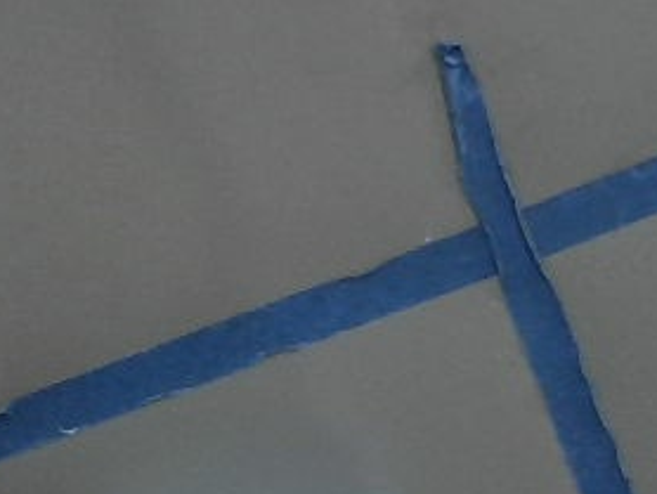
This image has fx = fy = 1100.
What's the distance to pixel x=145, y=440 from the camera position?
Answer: 20.5 cm, roughly.
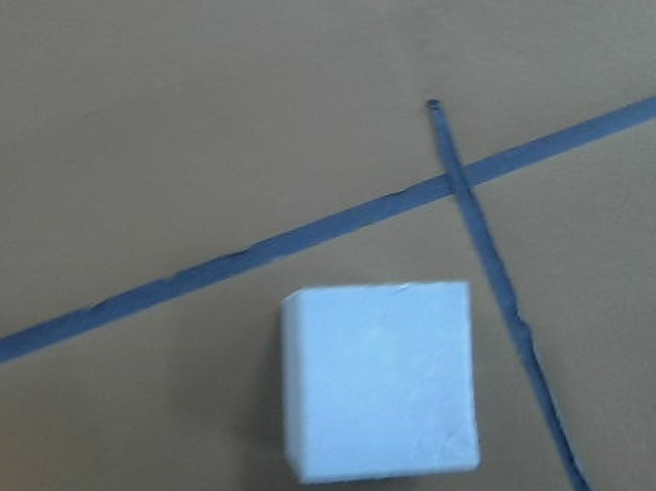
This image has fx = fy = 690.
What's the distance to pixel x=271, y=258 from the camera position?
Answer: 29.1 cm, roughly.
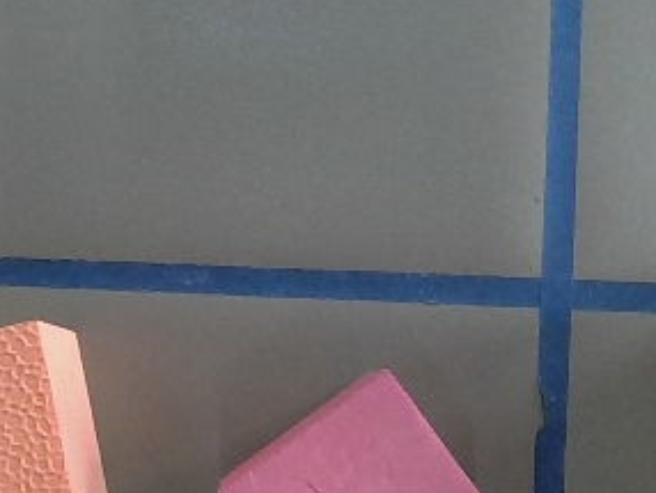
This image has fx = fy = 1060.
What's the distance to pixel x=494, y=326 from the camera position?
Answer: 36.2 cm, roughly.
